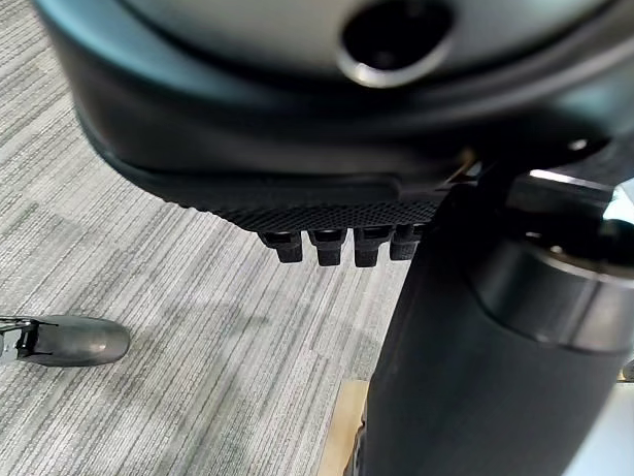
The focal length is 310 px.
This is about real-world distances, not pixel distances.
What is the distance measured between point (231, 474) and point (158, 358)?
21.5 centimetres

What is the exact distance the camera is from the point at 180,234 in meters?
0.555

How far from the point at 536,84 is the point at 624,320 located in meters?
0.043

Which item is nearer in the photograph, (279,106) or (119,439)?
(279,106)

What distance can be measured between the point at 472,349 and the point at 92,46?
0.262 ft

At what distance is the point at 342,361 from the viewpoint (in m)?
0.631

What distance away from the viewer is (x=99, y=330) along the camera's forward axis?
0.457 metres

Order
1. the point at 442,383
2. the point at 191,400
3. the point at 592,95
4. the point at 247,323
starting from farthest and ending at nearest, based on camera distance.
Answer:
1. the point at 247,323
2. the point at 191,400
3. the point at 442,383
4. the point at 592,95

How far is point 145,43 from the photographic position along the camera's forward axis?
45 mm

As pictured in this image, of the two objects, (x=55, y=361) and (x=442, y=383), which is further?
(x=55, y=361)

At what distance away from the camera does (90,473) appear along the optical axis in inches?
16.21

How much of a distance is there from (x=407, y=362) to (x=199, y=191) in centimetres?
6.0

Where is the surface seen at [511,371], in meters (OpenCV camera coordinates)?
(0.038, 0.026, 0.058)

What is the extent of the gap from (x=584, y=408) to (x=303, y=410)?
1.926 ft

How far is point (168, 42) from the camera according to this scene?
0.045 metres

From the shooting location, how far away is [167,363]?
1.603 feet

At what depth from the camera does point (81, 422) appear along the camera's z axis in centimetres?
42.4

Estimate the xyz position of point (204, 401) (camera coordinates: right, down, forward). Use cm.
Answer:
(-17.8, 25.9, 49.5)

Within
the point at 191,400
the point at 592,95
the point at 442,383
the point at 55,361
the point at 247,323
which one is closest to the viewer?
the point at 592,95

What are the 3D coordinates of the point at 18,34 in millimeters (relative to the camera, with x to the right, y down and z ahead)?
(-482, -327, 534)

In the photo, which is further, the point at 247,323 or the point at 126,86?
the point at 247,323

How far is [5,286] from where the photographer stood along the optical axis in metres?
0.433

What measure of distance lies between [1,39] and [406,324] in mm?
762
